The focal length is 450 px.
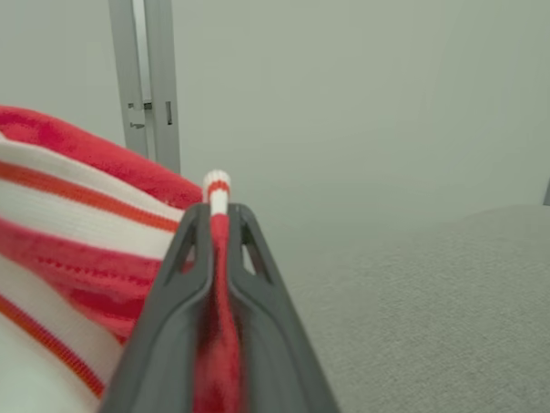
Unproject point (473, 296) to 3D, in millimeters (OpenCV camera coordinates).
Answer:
(180, 83, 446)

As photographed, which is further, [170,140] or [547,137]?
[547,137]

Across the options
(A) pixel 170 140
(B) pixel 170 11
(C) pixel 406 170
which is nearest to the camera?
(B) pixel 170 11

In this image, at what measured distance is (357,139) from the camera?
813mm

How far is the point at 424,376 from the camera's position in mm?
346

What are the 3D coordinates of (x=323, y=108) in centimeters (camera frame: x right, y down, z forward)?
(7.8, -16.2, 75.6)

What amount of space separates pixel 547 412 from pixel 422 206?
65.7cm

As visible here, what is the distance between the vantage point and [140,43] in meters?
0.588

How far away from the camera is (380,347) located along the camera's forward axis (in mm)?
369

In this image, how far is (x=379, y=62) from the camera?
77.3 centimetres

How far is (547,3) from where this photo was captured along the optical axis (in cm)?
90.2

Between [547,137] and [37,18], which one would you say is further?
[547,137]

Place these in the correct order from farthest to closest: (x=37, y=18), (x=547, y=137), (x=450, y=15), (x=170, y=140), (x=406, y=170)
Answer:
1. (x=547, y=137)
2. (x=406, y=170)
3. (x=450, y=15)
4. (x=170, y=140)
5. (x=37, y=18)

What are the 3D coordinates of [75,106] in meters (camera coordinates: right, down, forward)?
(-0.273, -0.138, 0.571)

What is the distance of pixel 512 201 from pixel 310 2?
692 mm

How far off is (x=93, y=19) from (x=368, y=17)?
0.428 meters

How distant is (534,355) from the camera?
377 millimetres

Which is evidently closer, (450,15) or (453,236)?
(453,236)

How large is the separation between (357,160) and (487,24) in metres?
0.340

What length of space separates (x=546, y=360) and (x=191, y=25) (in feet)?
1.774

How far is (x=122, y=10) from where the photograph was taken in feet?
1.831

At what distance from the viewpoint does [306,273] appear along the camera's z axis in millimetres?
476

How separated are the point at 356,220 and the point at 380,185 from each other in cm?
7.8
